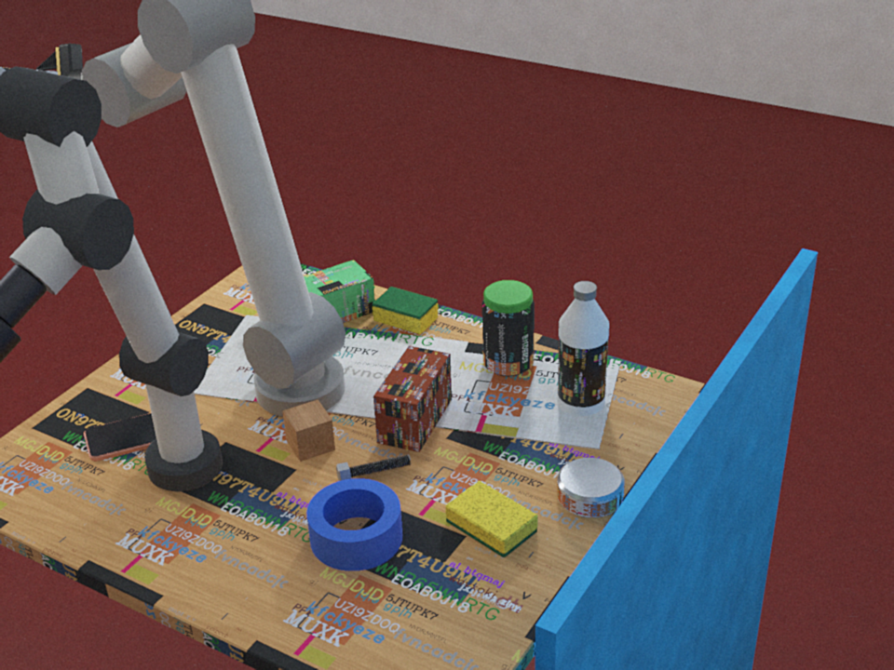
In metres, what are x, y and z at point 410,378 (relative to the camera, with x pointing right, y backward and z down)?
(-0.050, -1.674, 0.059)

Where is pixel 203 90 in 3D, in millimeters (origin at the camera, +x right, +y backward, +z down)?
(-307, -1550, -308)

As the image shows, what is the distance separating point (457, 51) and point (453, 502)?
12.440ft

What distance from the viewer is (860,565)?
101.54 inches

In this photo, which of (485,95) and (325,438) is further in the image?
(485,95)

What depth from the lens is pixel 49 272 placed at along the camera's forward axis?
1244 millimetres

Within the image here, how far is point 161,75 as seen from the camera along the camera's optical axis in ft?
5.328

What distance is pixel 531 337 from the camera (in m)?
1.787

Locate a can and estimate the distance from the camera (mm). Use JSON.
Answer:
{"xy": [590, 488], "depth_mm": 1550}

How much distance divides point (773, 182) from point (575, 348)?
257.2 cm

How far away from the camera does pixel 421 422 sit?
165.5cm

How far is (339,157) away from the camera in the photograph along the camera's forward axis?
14.049 feet

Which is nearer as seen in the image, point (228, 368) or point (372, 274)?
point (228, 368)

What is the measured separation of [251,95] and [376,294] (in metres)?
2.953

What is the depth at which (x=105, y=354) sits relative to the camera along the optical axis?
3322mm

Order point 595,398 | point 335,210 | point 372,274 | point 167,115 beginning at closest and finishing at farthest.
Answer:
1. point 595,398
2. point 372,274
3. point 335,210
4. point 167,115

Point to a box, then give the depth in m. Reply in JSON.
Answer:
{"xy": [413, 398], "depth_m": 1.635}

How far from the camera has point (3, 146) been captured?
4448mm

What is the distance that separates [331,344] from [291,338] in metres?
0.070
